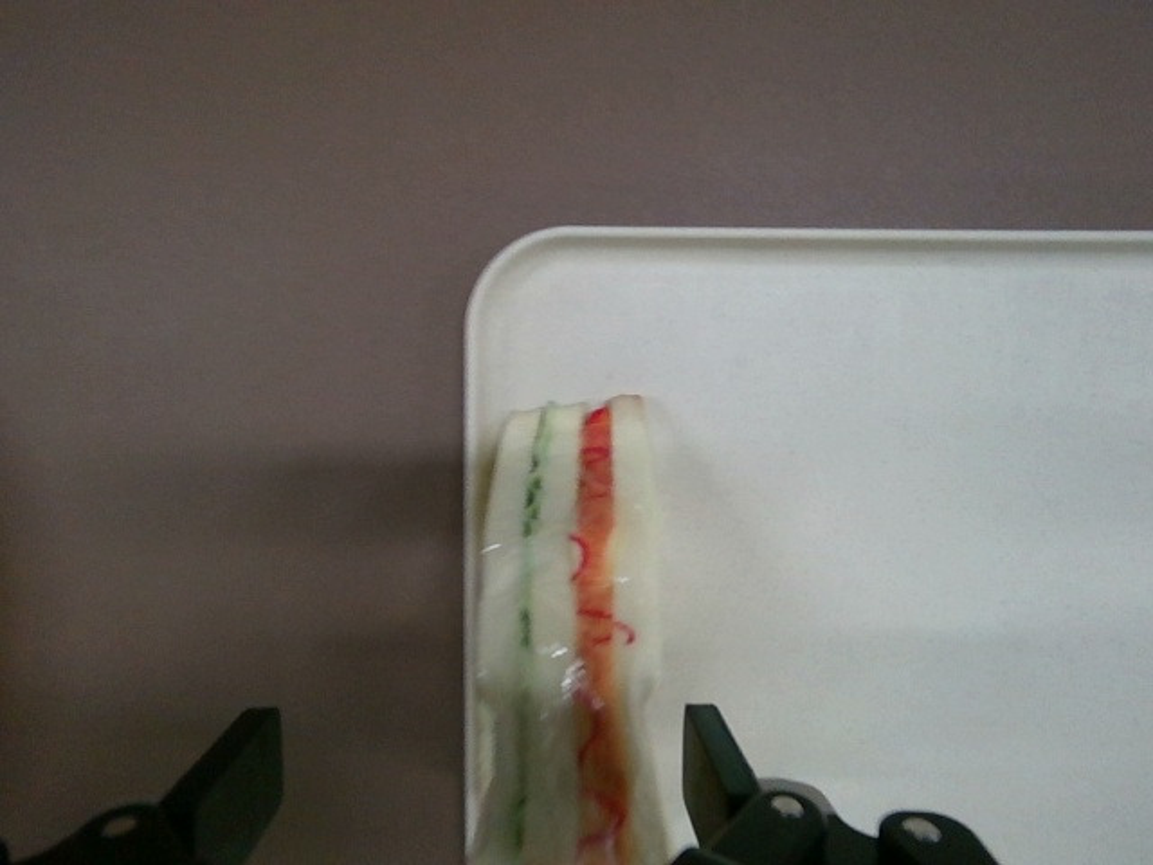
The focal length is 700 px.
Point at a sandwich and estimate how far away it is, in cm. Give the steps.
Pixel: (568, 631)
Opposite edges: (476, 630), (658, 630)
Apparent size = 658 − 476 = 182 px
Real size ≈ 5.0 cm
Distance from the camera = focal length × real size ÷ apparent size = 700 × 5.0 ÷ 182 = 19.2 cm
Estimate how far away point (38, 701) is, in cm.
27.1
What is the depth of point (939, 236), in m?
0.231
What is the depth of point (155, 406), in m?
0.259
